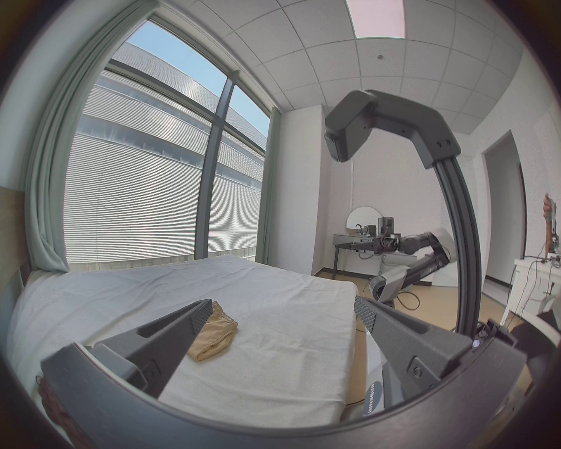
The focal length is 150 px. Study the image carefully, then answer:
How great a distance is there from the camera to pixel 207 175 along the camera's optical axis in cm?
153.4

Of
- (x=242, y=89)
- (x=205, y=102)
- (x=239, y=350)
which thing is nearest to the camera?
(x=239, y=350)

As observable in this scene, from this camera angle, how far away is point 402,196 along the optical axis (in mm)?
2257

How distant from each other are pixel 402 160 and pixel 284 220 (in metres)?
2.511

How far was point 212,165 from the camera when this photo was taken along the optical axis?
153.3 centimetres

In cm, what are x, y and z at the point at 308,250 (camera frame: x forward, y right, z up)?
(219.4, 41.5, -37.8)

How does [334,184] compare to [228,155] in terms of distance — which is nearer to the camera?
[228,155]

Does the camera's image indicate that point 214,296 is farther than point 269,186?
No

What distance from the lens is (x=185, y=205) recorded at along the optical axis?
4.654 ft

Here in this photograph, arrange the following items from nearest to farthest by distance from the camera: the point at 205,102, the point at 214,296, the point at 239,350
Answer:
the point at 239,350 → the point at 214,296 → the point at 205,102

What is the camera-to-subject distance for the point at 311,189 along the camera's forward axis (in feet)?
7.300

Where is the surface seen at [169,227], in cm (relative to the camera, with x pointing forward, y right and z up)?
(126.3, -106.4, -2.6)

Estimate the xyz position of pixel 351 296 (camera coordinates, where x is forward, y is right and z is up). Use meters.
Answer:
(0.918, 0.484, -0.491)

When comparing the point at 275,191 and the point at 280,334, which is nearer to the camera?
the point at 280,334

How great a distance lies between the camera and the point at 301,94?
2.061 metres

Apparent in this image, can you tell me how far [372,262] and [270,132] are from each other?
289.7 centimetres

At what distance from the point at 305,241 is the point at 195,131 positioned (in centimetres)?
201.1

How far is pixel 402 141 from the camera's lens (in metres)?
2.229

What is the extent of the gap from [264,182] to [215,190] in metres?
0.865

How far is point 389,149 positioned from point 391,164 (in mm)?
305

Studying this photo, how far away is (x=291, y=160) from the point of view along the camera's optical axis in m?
2.388

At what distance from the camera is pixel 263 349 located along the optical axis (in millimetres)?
442

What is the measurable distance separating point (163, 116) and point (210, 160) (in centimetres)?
68.5
